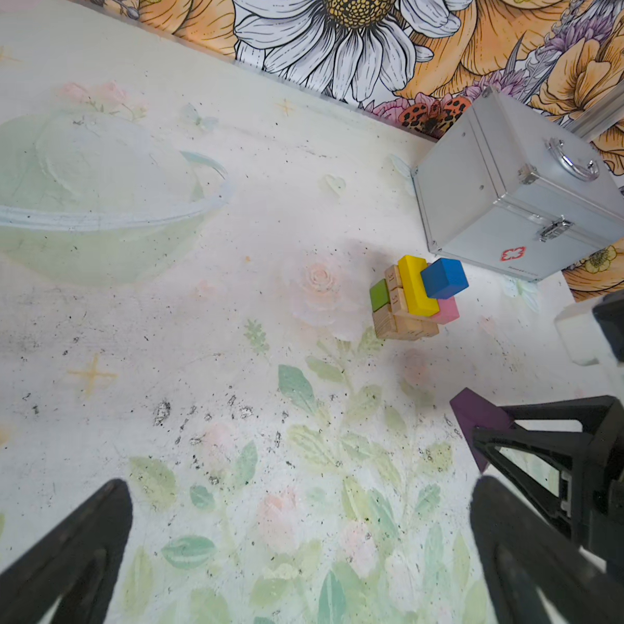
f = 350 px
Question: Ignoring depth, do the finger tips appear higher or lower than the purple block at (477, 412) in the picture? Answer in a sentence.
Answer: The finger tips are lower in the picture.

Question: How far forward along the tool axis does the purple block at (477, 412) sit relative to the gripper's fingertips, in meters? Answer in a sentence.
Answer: The approach depth from the fingertips to the purple block at (477, 412) is about 0.148 m.

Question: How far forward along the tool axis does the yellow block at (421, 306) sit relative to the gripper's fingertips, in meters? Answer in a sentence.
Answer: The approach depth from the fingertips to the yellow block at (421, 306) is about 0.256 m.

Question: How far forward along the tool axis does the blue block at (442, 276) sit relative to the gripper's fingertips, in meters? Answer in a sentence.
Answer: The approach depth from the fingertips to the blue block at (442, 276) is about 0.263 m.

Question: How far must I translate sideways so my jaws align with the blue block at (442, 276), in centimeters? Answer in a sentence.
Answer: To line the gripper up with the blue block at (442, 276), it needs to move 14.4 cm to the right.

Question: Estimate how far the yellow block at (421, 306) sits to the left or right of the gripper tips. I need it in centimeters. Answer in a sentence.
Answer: Taken left-right from the claw, the yellow block at (421, 306) is located 12.5 cm to the right.

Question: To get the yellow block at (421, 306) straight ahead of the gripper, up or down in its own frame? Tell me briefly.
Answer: It's down.

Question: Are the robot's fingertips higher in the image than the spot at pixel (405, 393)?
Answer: No.

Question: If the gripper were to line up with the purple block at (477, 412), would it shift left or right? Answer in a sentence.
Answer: To bring the tool in line with the purple block at (477, 412), nudge it right.

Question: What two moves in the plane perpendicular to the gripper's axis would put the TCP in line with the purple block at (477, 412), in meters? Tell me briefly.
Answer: Move 0.140 m to the right and 0.111 m down.

